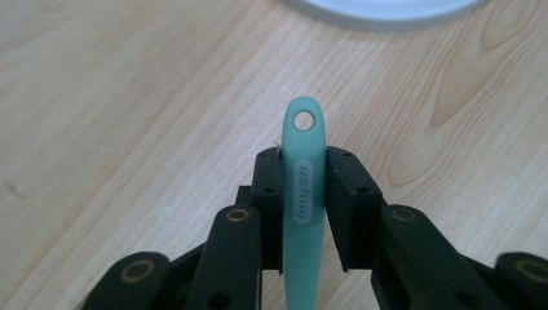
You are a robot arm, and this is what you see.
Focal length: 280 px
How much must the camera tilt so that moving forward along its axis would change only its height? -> approximately 7 degrees
